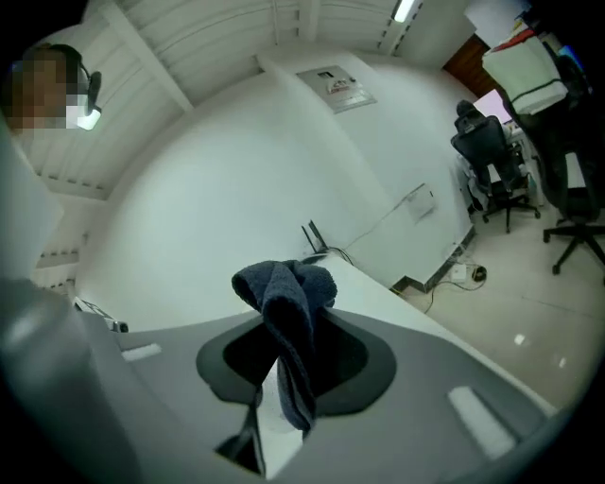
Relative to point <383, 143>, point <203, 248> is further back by 7.7 inches.
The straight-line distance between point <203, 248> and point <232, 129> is 41.8 inches.
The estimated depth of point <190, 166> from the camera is 40.3 inches.
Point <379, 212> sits 38.6 inches from the camera.
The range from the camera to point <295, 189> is 41.8 inches.
